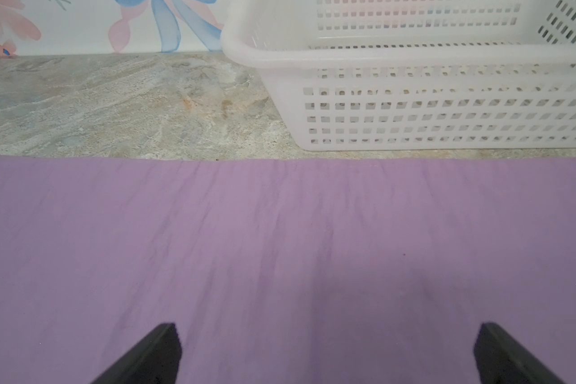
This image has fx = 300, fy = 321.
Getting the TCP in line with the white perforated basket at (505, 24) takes 21.2 cm right and 6.9 cm up.
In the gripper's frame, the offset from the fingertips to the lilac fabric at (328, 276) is 0.4 cm left, 5.6 cm down and 8.1 cm forward.
